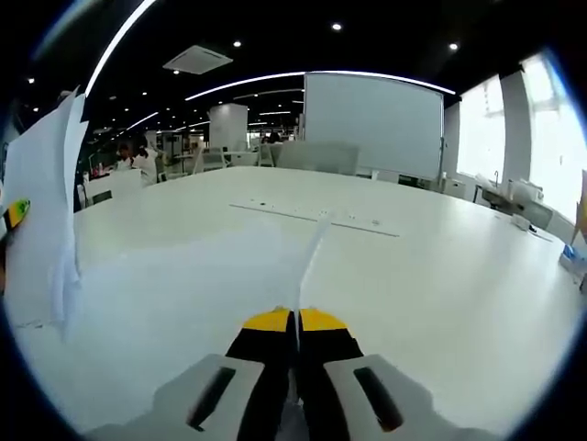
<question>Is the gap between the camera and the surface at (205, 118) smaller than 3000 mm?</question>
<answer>No</answer>
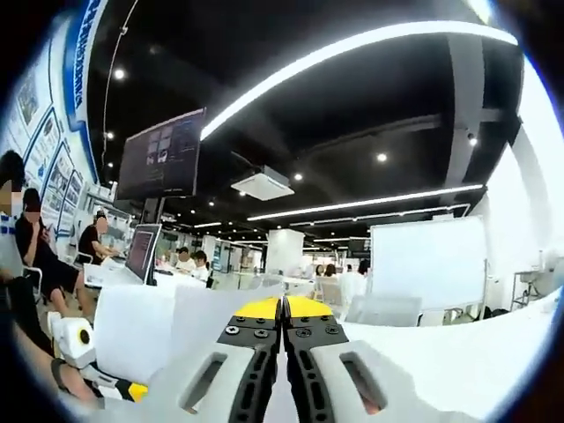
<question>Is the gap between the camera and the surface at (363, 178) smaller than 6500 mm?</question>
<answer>Yes</answer>
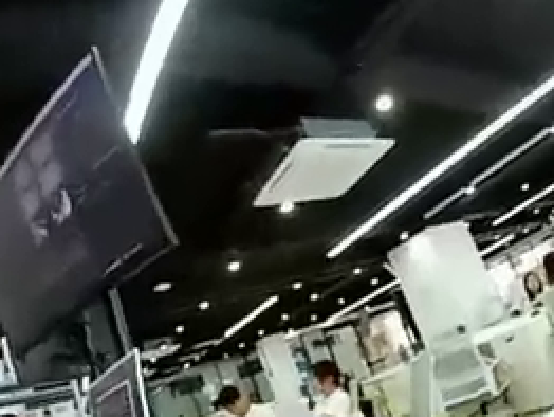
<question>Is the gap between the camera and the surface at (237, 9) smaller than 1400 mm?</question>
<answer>No</answer>
